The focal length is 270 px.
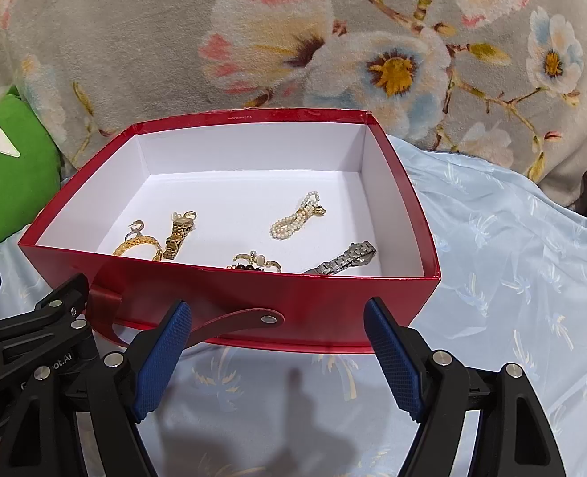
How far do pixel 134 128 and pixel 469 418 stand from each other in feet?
1.613

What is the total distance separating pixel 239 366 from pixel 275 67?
346 mm

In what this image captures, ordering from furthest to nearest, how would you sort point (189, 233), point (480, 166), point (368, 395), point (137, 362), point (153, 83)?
point (480, 166), point (153, 83), point (189, 233), point (368, 395), point (137, 362)

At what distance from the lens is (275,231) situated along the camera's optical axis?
0.929 feet

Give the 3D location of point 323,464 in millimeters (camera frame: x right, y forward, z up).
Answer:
(21, 129, -142)

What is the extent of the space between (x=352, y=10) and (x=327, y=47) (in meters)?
0.064

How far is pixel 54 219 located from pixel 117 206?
0.111 metres

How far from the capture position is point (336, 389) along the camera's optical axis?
17.3cm

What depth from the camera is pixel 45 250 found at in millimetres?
145

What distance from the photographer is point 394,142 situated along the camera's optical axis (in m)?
0.368

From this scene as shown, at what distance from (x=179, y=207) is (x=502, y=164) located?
1.785 feet

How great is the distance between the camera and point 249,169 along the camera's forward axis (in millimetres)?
368

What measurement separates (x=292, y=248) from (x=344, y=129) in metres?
0.165

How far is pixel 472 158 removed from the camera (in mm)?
389

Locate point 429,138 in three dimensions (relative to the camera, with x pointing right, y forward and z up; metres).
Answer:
(0.225, 0.395, 0.162)

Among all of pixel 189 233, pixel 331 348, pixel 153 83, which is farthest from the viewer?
pixel 153 83

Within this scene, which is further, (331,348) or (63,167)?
(63,167)

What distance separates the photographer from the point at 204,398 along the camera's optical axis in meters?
0.163

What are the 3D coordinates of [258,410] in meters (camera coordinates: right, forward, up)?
(-0.022, 0.160, -0.117)

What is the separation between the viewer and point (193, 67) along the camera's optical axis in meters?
0.308

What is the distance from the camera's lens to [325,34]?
10.92 inches

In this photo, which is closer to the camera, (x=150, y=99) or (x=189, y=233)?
(x=189, y=233)
